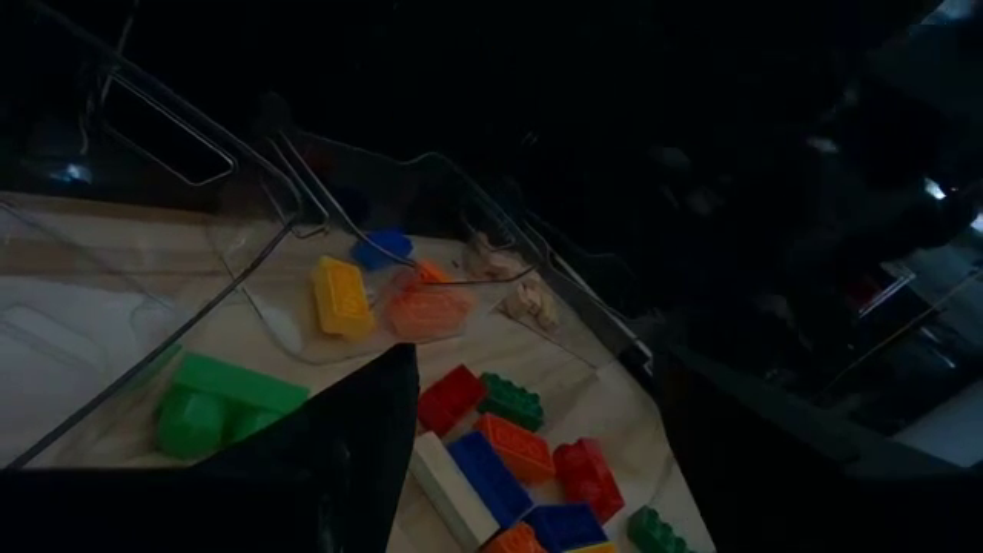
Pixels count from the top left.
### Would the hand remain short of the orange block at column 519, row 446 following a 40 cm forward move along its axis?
no

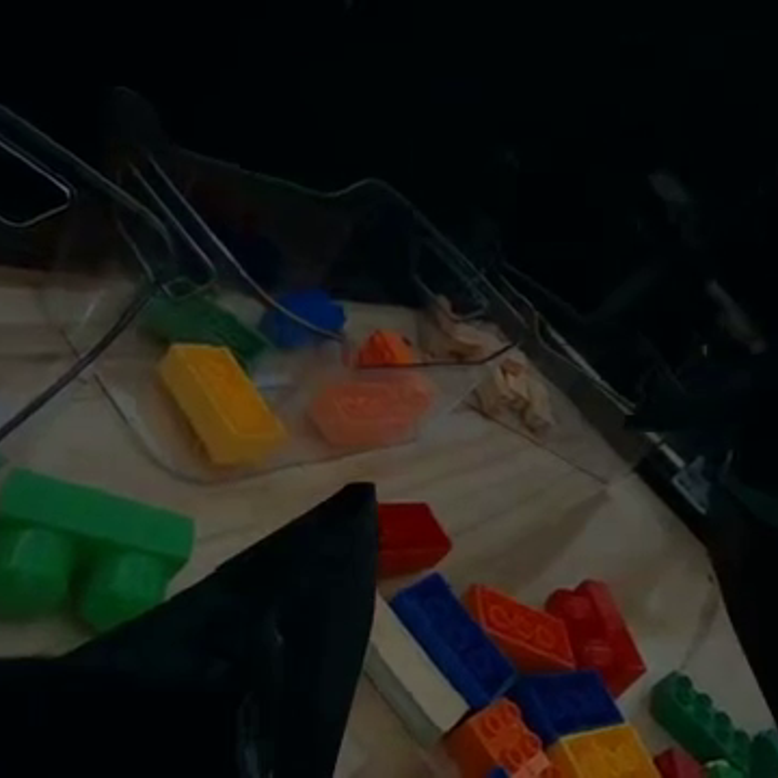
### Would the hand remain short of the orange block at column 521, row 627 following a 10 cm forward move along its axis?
yes

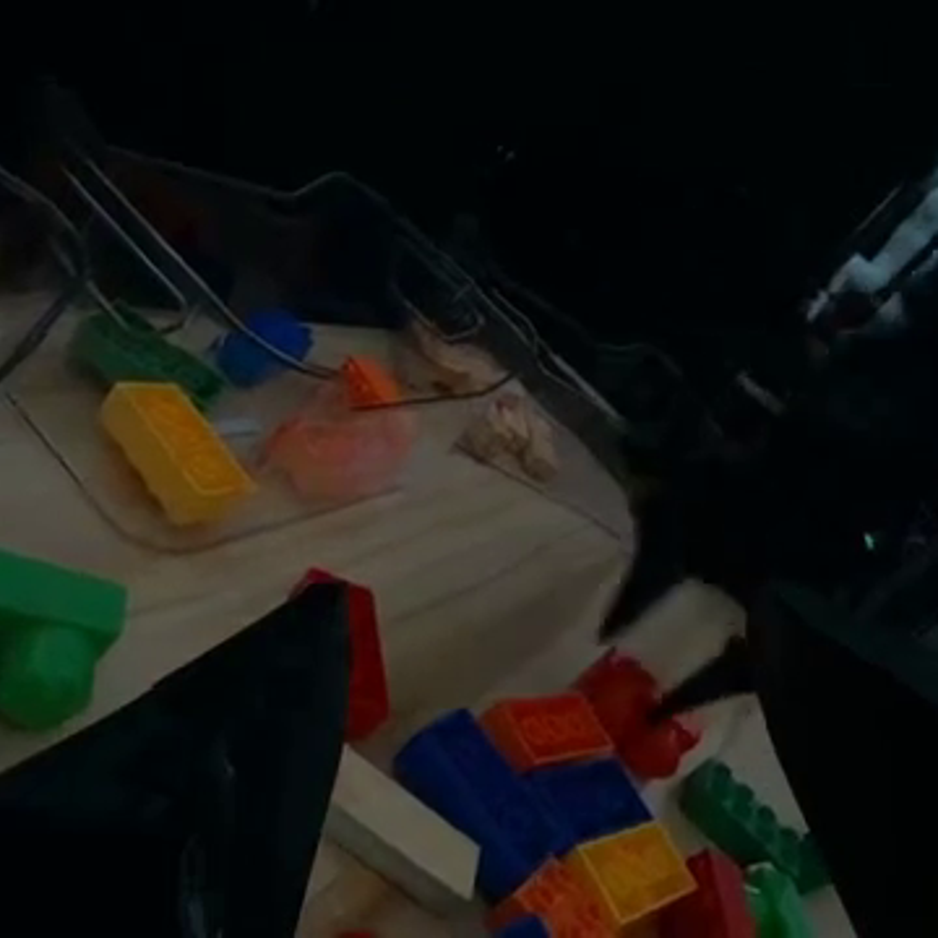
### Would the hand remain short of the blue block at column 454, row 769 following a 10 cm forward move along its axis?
yes

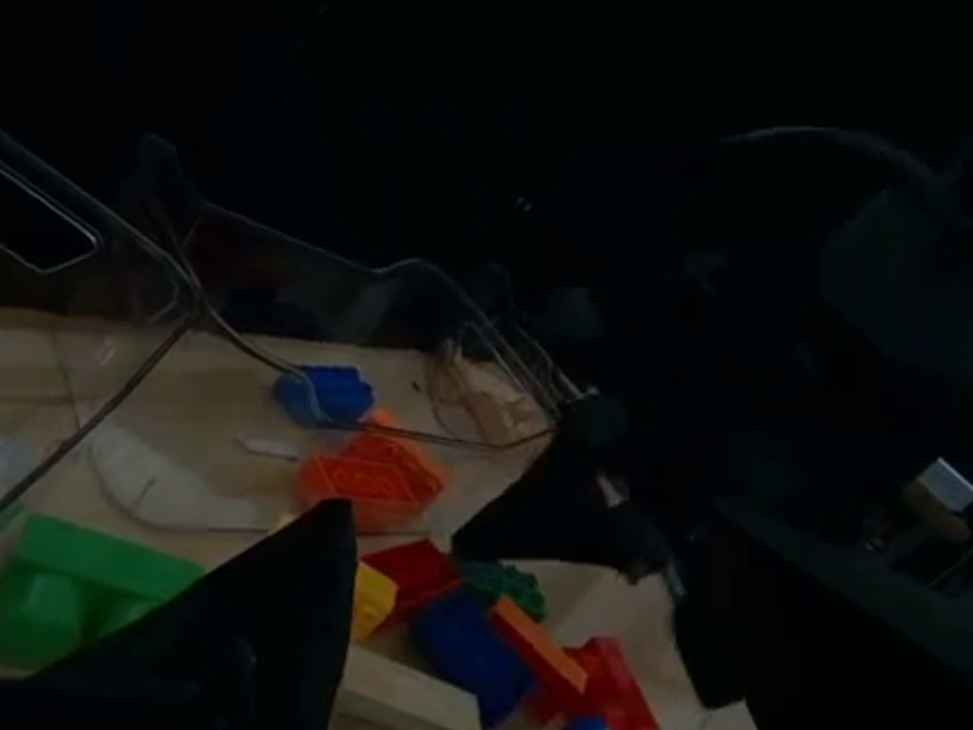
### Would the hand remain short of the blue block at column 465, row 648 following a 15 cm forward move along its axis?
yes

